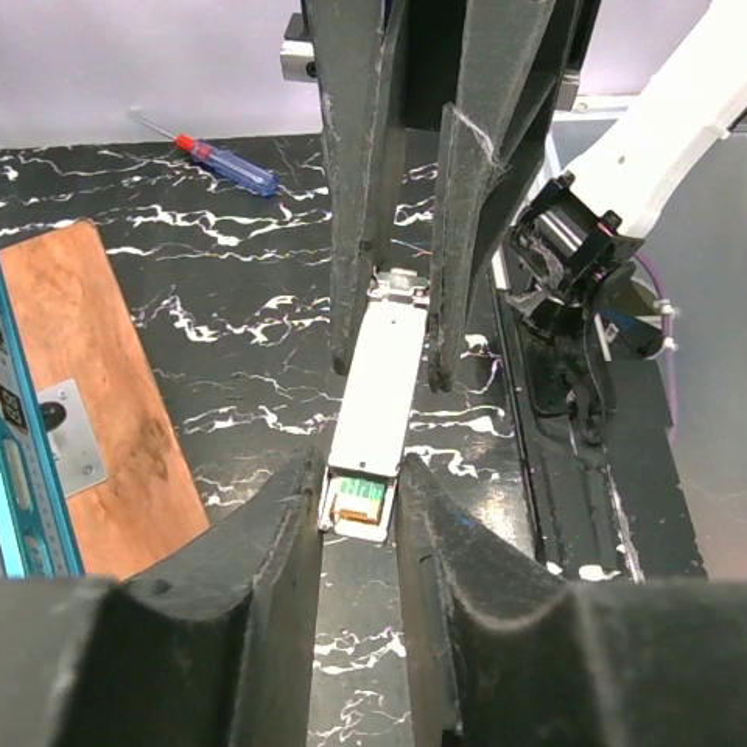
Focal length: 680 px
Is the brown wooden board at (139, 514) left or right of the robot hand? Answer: left
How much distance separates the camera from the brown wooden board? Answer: 509 mm
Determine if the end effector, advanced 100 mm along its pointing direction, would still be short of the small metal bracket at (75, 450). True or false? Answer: true
